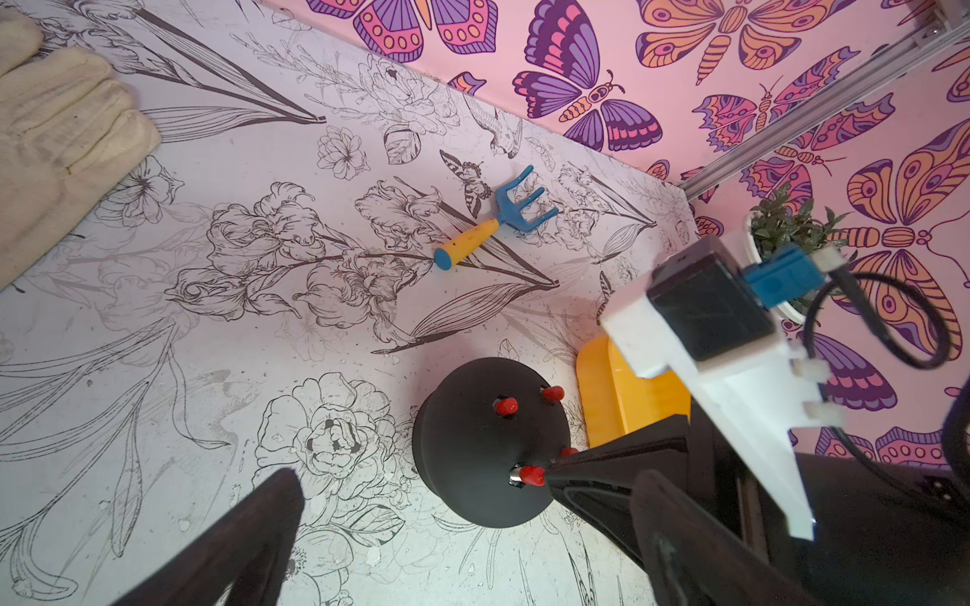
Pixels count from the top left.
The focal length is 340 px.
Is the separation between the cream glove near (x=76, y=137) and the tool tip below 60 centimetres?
yep
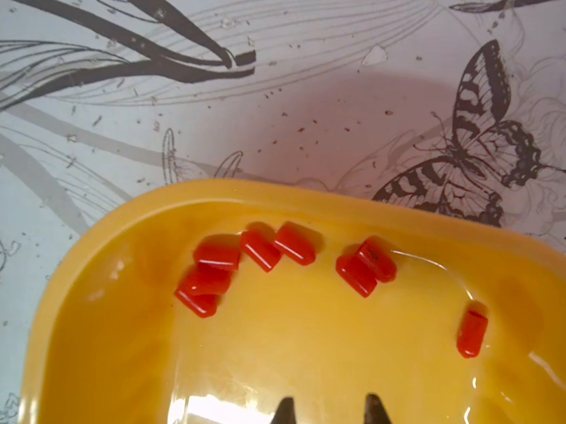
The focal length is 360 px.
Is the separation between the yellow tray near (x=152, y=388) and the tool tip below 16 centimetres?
yep
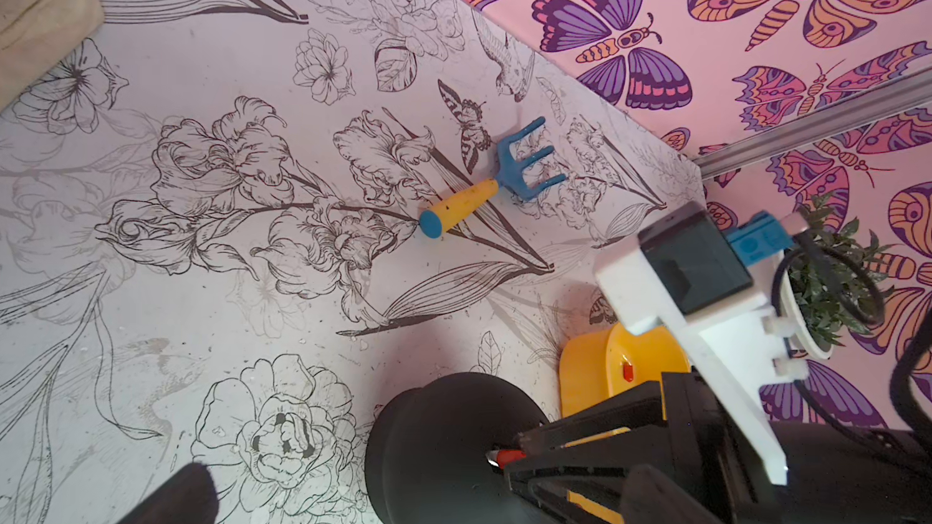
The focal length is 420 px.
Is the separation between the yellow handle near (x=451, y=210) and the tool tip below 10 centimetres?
nope
